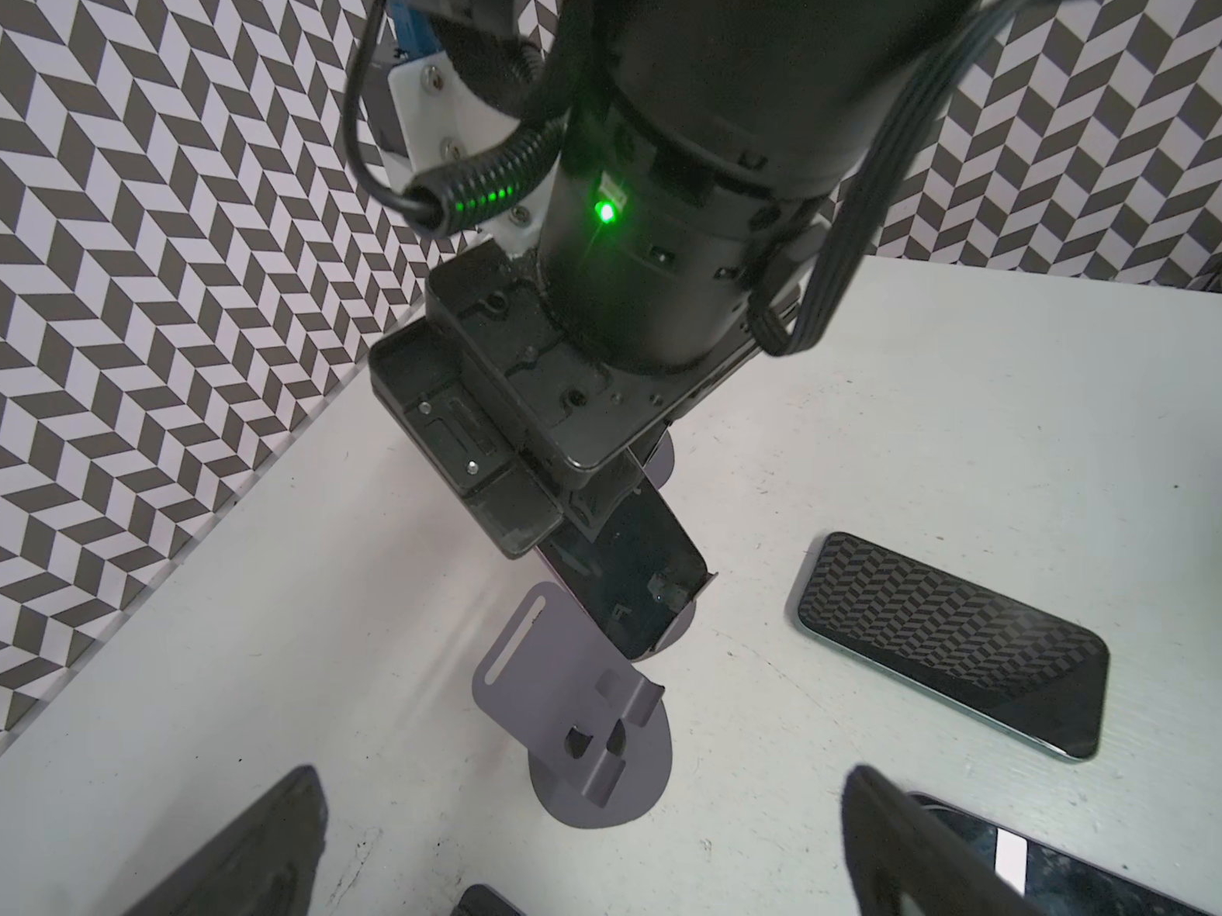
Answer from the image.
Estimate the empty grey stand's real width, not how big it looks in the image. Report lengths in millimetres. Digits only.
63

What depth does the camera see the empty grey stand at, in millimetres? Digits only.
237

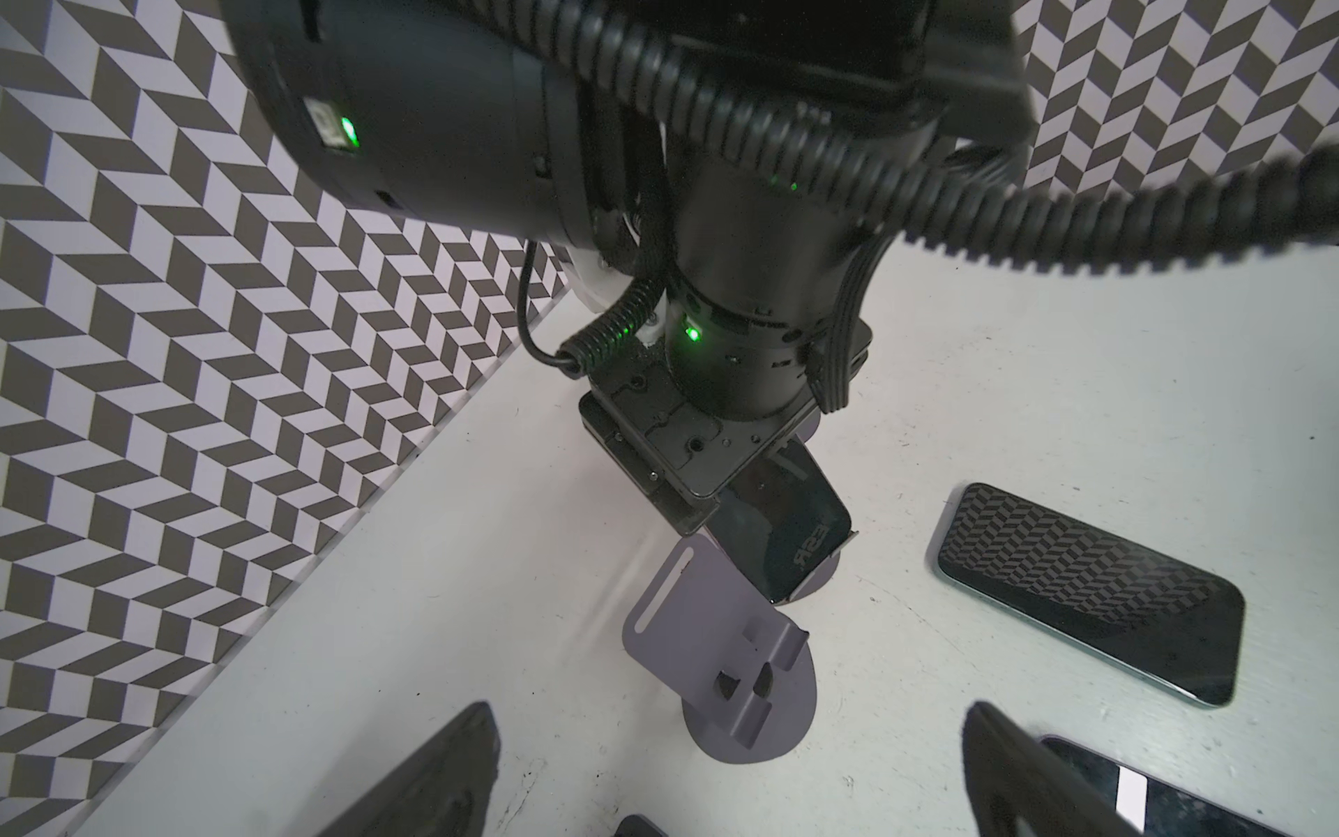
What depth does the camera see the empty grey stand at, in millimetres? Digits only.
226

